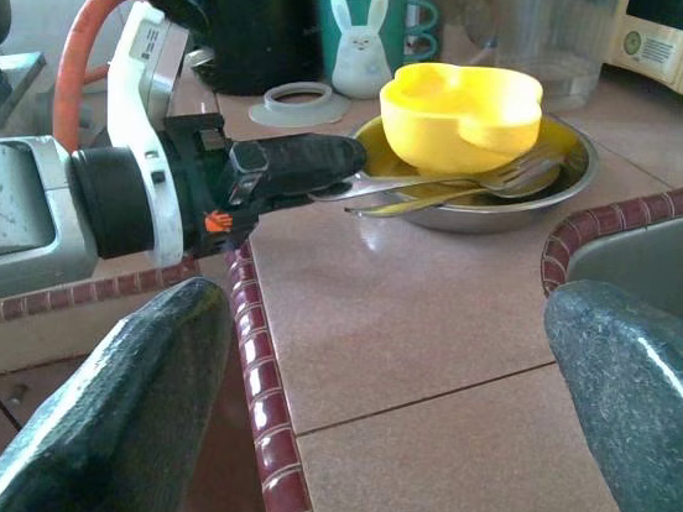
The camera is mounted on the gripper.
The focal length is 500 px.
(1) What's the z-distance of pixel (x=674, y=167) from the camera? Report lengths in centimetres.
Solution: 34.9 centimetres
(2) What's the z-distance of pixel (x=512, y=97) from the camera? Report lengths in centimetres.
Solution: 33.7 centimetres
(3) What's the z-distance of pixel (x=170, y=53) from the camera? Report lengths in centimetres.
Solution: 22.6 centimetres
(4) What's the z-distance of pixel (x=228, y=191) from the camera? Report lengths in centimetres.
Solution: 21.2 centimetres
(5) What's the z-distance of pixel (x=401, y=15) from the camera? Report lengths in centimetres.
Solution: 44.3 centimetres
(6) What's the z-distance of pixel (x=316, y=113) from the camera? Report lengths in centimetres.
Solution: 45.2 centimetres
